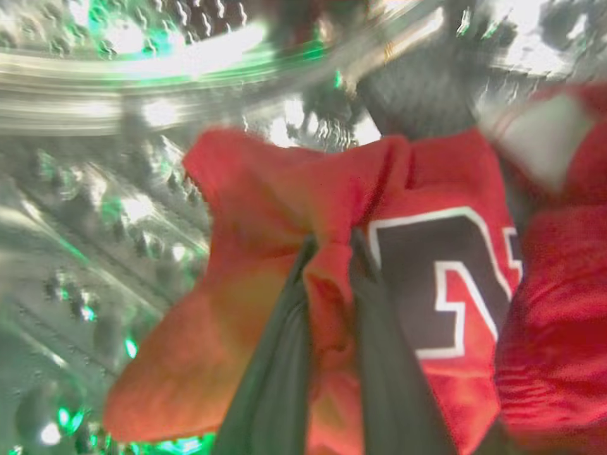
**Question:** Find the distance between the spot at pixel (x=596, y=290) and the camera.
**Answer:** approx. 100 millimetres

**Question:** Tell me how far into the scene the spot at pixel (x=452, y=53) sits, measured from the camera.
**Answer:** approx. 229 millimetres

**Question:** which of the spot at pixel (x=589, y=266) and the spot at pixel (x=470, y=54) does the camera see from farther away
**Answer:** the spot at pixel (x=470, y=54)

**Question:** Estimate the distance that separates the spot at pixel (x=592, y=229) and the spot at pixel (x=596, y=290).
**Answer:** approx. 24 millimetres

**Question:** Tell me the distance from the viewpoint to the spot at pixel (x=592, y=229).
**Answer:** approx. 107 millimetres

